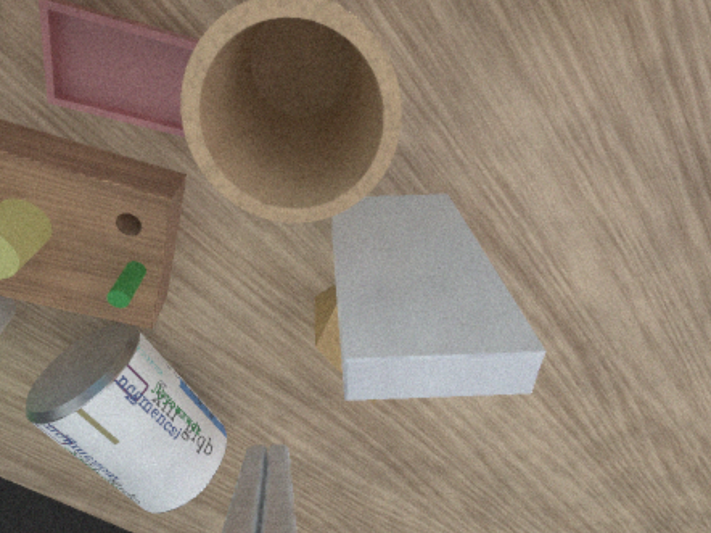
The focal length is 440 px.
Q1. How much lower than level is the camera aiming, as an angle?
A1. 57°

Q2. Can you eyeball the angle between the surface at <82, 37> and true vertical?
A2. 90°

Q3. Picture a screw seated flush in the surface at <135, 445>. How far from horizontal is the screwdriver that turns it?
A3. 59°

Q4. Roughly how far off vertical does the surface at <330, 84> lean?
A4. 90°

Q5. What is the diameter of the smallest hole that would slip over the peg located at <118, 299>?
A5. 10 mm

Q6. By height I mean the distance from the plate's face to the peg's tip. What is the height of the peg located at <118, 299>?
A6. 26 mm

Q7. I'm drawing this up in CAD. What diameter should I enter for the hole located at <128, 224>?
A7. 12 mm

